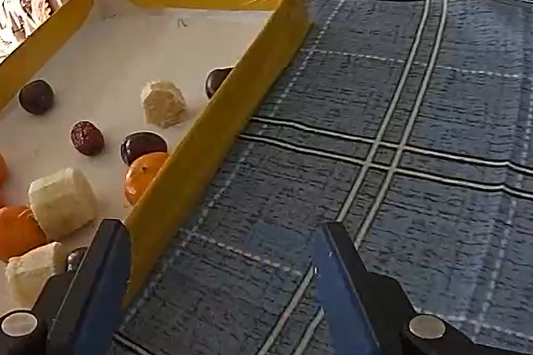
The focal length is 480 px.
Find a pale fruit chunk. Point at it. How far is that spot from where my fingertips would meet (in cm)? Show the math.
Where the fingertips would meet: at (223, 239), depth ≈ 12.9 cm
Pale fruit chunk: at (61, 201), depth ≈ 26.2 cm
Forward = object depth − fingertip depth = 26.2 − 12.9 = 13.3 cm
Right of the fingertips ≈ -9.1 cm
Down from the fingertips ≈ 1.7 cm
Straight-line distance = √(forward² + right² + down²) = √(13.3² + (-9.1)² + 1.7²) = 16.2 cm
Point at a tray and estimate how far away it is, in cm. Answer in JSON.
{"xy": [131, 30], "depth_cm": 43.2}
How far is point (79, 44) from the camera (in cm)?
44.1
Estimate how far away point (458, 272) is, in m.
0.190
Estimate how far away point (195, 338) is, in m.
0.209
